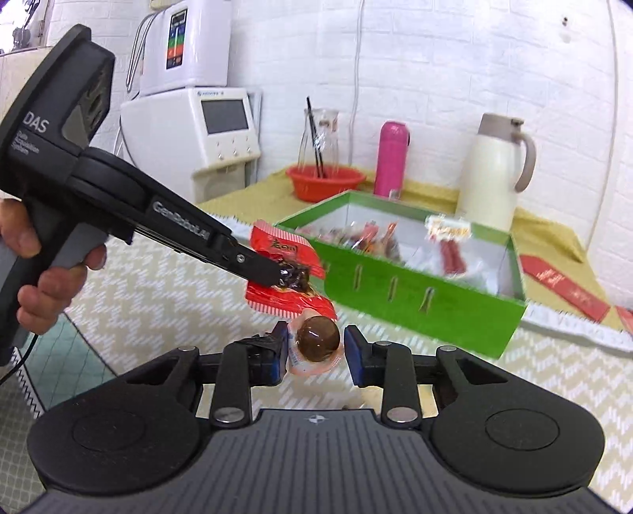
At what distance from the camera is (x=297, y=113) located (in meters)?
0.74

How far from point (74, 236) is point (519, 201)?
755 mm

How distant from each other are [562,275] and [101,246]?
24.88 inches

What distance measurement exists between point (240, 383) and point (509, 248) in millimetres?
408

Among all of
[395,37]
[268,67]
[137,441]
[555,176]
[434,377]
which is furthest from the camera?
[268,67]

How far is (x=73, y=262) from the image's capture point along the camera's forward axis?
4.38 inches

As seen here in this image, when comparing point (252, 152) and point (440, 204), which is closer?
point (440, 204)

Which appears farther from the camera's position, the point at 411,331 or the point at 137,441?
the point at 411,331

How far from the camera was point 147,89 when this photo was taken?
0.68 m

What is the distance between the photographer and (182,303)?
297 millimetres

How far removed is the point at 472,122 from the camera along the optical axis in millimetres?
552

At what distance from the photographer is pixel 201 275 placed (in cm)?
35.2

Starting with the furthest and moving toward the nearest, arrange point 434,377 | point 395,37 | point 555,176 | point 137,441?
point 395,37 → point 555,176 → point 434,377 → point 137,441

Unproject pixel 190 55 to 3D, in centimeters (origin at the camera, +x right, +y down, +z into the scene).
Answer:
(-32.6, -51.5, 57.6)

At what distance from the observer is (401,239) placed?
1.527ft

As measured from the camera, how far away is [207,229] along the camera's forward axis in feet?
0.39

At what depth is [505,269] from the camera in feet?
1.15

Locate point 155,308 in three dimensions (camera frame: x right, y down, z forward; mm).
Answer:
(-176, 57, 284)

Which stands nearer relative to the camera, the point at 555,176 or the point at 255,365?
the point at 255,365

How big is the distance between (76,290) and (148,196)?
7.4 centimetres

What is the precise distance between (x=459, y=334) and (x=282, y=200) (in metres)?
0.48

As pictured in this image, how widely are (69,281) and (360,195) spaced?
0.43 m

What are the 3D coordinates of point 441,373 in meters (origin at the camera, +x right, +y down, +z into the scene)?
(0.038, 0.036, 0.080)
